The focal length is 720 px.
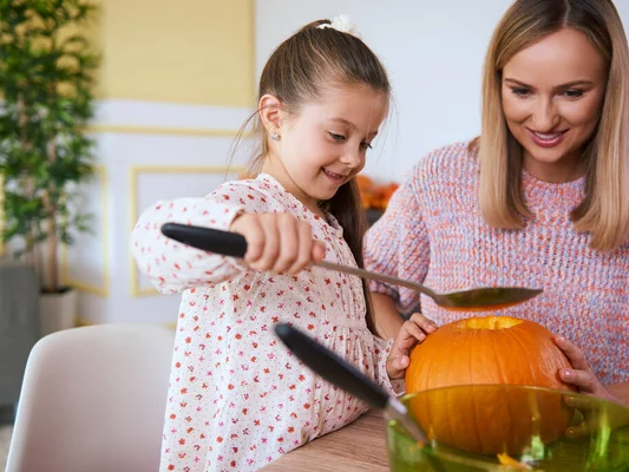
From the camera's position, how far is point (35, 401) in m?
1.18

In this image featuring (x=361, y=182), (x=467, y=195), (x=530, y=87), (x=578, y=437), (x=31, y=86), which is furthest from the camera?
(x=31, y=86)

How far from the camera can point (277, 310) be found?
1.07 meters

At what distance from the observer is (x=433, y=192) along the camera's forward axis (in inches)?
60.2

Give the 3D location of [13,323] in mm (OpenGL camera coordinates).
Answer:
(-1368, -400, -3297)

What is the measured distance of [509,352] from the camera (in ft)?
2.98

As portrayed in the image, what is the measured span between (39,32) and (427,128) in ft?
7.64

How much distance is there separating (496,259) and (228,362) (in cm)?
65

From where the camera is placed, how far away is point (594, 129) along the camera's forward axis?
132 cm

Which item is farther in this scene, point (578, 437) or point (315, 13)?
point (315, 13)

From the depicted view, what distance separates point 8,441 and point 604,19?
274 centimetres

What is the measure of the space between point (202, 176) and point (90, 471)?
11.1 feet

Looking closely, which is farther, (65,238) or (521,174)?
(65,238)

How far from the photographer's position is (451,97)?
3.38 metres

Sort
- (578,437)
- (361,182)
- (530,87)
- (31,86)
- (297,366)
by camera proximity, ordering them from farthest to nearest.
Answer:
(31,86), (361,182), (530,87), (297,366), (578,437)

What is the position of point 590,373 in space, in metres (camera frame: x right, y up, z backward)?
(0.36, -0.18, -0.93)

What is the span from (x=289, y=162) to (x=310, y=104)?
0.33 ft

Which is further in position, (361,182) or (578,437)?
(361,182)

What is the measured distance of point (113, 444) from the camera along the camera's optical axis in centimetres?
127

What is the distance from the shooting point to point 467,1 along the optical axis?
324 centimetres

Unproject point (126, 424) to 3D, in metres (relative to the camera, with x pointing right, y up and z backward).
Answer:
(-0.33, -0.34, -1.29)

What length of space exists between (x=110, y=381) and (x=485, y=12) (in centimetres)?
250

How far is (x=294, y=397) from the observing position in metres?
1.06
